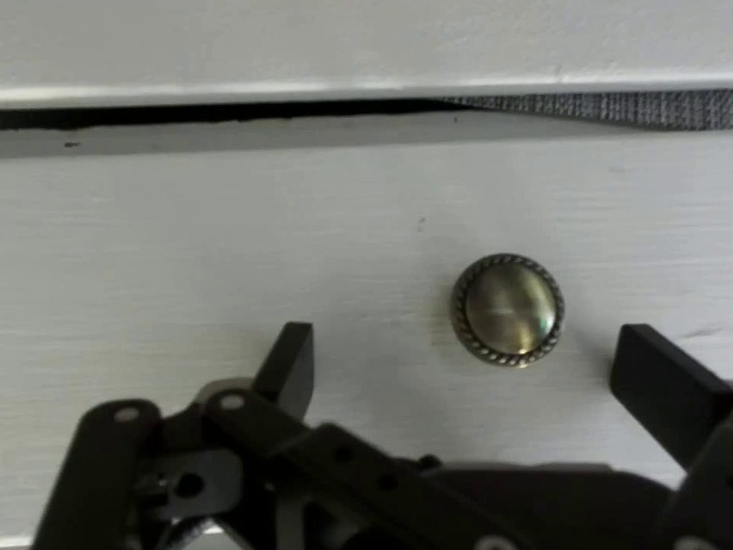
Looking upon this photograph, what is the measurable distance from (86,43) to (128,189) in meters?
0.046

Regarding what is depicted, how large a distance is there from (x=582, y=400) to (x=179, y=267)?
0.398ft

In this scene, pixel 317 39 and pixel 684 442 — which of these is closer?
pixel 684 442

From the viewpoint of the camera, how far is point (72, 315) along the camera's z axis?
15.7cm

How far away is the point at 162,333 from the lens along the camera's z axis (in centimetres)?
15.8

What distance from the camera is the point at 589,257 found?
17.1cm

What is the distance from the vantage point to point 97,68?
0.541 ft

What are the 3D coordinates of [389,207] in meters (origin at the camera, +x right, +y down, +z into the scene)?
(0.007, -0.020, 0.169)

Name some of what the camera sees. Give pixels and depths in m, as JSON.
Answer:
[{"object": "round brass knob", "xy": [508, 310], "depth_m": 0.153}]

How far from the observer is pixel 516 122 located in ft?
0.609

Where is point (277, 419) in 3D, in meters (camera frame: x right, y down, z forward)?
(-0.017, 0.027, 0.105)

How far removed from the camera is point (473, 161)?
0.571 ft

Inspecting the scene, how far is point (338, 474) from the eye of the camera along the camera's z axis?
0.278 feet

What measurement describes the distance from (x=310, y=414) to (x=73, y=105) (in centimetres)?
11.5

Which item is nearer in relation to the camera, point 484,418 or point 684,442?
point 684,442

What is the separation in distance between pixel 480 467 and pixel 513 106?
12.7cm

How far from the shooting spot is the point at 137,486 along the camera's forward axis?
8.8 centimetres

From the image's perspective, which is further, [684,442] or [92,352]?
[92,352]
